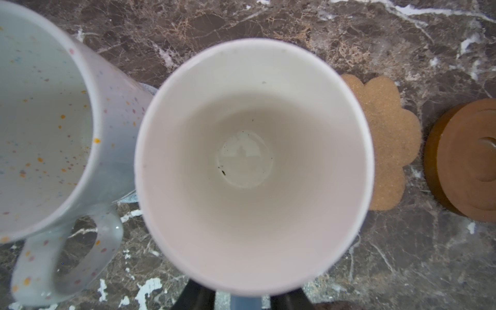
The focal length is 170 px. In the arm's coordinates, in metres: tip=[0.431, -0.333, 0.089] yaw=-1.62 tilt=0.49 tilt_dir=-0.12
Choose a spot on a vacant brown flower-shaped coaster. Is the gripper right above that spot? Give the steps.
Vacant brown flower-shaped coaster: at (393, 123)
Spot straight below the gripper: (236, 212)
Error right in the picture ≈ 0.150 m
Error up in the picture ≈ 0.081 m
Picture right, in the arm's axes = (cos(yaw), sin(yaw)) = (cos(-1.62), sin(-1.62)) = (-0.049, -0.999)
Picture up, in the arm's axes = (-sin(yaw), cos(yaw)) = (0.999, -0.049)
Move = error right × picture right + error up × picture up = 0.150 × (-0.049, -0.999) + 0.081 × (0.999, -0.049) = (0.074, -0.154) m
Goal = tip + move = (0.431, -0.333) + (0.074, -0.154) = (0.505, -0.487) m
Distance to move = √(0.074² + (-0.154)²) = 0.171 m
Lined up (within 0.02 m)? 0.171 ≥ 0.02, so no
